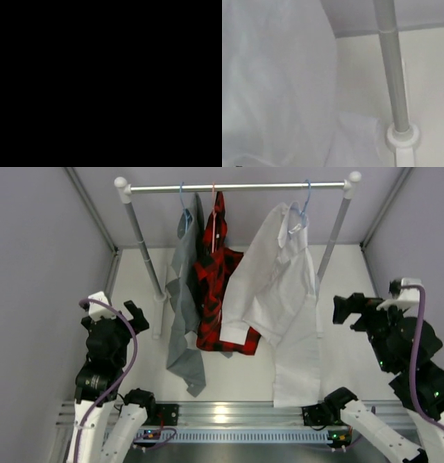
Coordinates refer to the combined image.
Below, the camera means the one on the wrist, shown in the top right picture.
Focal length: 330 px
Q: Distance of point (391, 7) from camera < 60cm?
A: yes
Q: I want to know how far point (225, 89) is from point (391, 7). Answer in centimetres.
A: about 22.0cm
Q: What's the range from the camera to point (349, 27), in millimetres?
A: about 811mm
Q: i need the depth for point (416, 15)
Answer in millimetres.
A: about 770mm
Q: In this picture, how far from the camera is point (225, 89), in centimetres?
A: about 21.6cm
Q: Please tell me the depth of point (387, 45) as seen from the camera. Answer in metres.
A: about 0.406m
